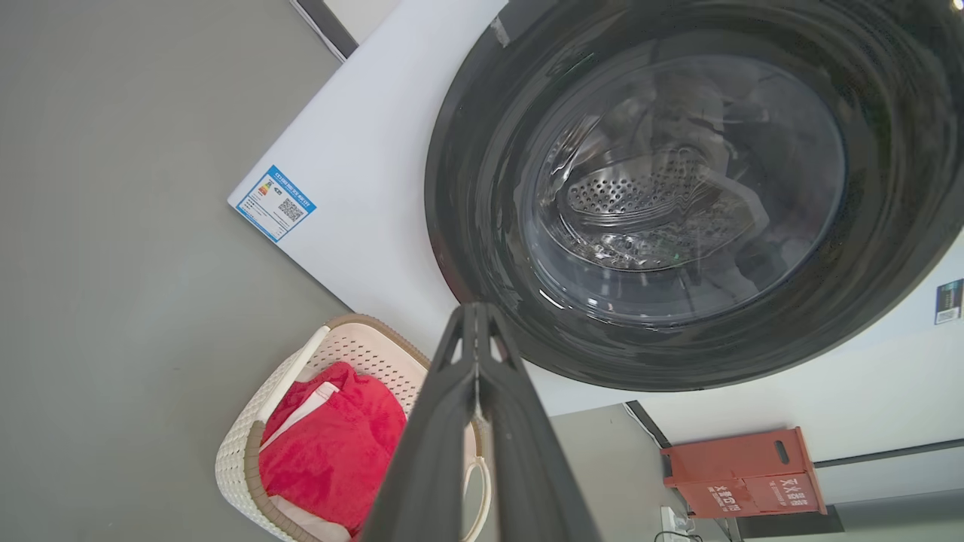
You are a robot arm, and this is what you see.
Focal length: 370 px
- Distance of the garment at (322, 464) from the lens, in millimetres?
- In this image, the depth of the garment at (322, 464) is roughly 391 millimetres.
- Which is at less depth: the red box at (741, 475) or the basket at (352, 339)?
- Out of the red box at (741, 475) and the basket at (352, 339), closest to the camera is the basket.
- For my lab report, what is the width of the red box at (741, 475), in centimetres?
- The width across the red box at (741, 475) works out to 27.0 centimetres.
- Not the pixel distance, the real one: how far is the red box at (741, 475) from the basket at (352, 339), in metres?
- The direct distance between the red box at (741, 475) and the basket at (352, 339) works out to 1.336 metres.
